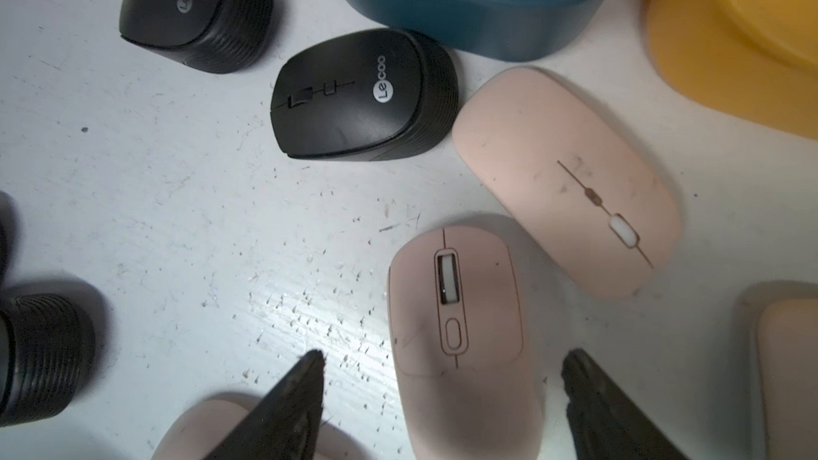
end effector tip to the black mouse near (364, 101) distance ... 0.106 m
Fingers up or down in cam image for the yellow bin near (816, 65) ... Up
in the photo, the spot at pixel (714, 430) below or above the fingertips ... Below
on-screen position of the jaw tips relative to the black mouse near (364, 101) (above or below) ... Below
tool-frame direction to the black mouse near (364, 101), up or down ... Up
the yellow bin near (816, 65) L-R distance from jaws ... 0.107 m right
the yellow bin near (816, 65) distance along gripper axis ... 0.035 m
